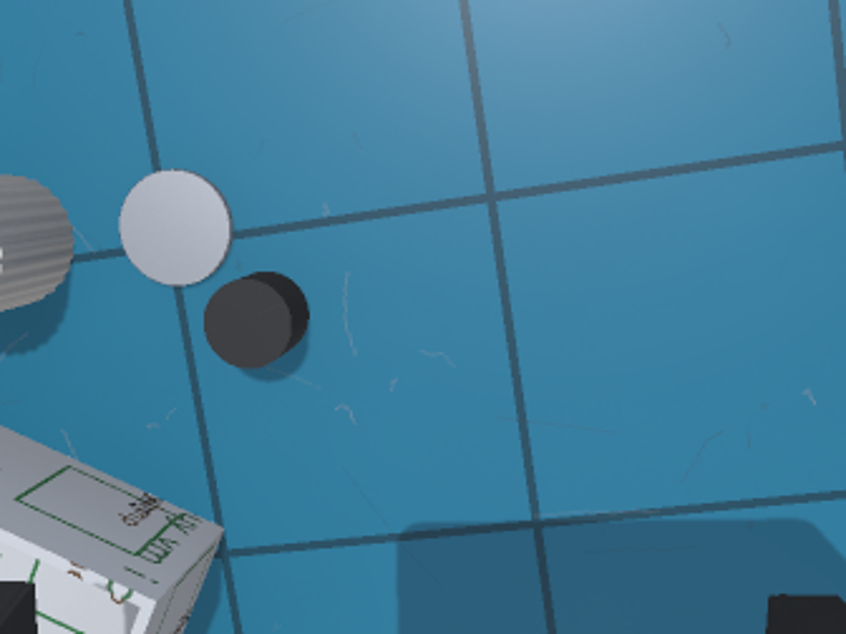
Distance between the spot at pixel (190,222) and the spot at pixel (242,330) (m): 0.023
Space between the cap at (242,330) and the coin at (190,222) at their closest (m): 0.004
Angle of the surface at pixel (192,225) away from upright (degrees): 90
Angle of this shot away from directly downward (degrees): 11
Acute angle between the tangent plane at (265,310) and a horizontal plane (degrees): 0
